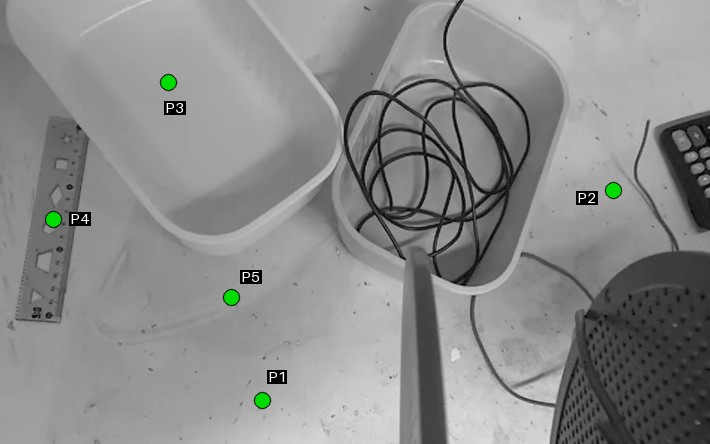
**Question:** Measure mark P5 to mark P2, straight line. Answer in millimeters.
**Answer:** 397 millimetres

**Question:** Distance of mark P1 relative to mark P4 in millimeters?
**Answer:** 212 millimetres

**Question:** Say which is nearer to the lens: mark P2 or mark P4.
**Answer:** Mark P4

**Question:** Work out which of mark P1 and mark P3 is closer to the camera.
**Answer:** Mark P1

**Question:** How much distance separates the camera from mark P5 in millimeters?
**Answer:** 471 millimetres

